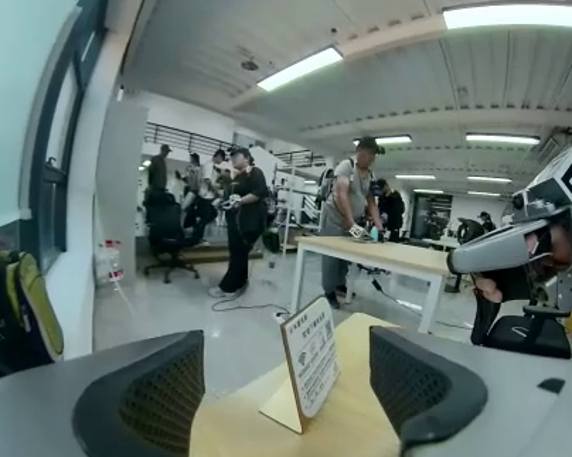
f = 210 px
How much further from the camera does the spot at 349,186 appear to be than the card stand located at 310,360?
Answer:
Relative to the camera, the spot at 349,186 is deeper than the card stand located at 310,360 by 164 cm.
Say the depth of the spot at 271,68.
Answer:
The camera sees the spot at 271,68 at a depth of 250 cm.
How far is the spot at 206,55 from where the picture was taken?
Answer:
The spot at 206,55 sits 225 cm from the camera.
